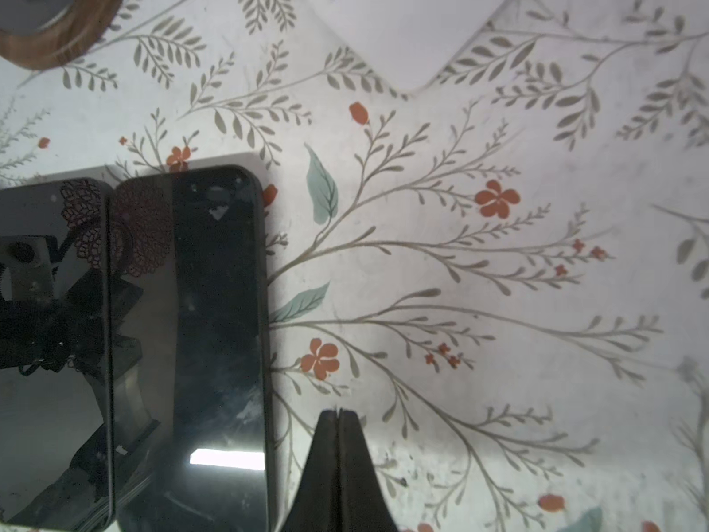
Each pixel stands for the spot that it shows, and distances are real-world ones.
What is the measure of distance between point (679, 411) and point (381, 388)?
0.328 feet

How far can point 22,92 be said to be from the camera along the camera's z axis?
0.478ft

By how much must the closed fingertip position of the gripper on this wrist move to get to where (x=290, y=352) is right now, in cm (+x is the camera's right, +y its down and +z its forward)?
(-2.1, -1.4, 2.8)

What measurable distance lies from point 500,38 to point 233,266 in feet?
0.440

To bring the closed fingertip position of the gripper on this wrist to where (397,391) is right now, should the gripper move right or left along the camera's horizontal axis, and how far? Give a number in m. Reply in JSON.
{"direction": "right", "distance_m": 0.022}

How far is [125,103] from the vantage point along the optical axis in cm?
13.8

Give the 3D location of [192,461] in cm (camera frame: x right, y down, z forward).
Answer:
(-6.6, 7.4, 11.8)

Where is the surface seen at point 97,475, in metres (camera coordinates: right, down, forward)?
(-0.111, 0.084, 0.124)

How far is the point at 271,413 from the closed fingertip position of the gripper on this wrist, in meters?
0.038

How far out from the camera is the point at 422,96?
12.0cm

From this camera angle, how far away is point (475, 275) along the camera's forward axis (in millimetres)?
116

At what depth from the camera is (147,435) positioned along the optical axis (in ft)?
0.398

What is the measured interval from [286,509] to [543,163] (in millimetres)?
163

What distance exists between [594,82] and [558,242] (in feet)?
0.188

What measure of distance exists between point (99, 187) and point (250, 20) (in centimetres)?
9.8

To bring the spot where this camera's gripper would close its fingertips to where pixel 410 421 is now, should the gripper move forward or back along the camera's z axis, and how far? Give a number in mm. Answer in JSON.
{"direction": "forward", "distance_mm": 22}

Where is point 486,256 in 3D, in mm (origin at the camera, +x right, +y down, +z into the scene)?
(50, -4, 116)

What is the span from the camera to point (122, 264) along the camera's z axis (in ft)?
0.406

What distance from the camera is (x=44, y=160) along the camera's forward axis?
0.468 ft

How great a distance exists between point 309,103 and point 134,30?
0.100 meters

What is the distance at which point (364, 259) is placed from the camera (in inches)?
4.78

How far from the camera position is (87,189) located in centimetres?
12.7
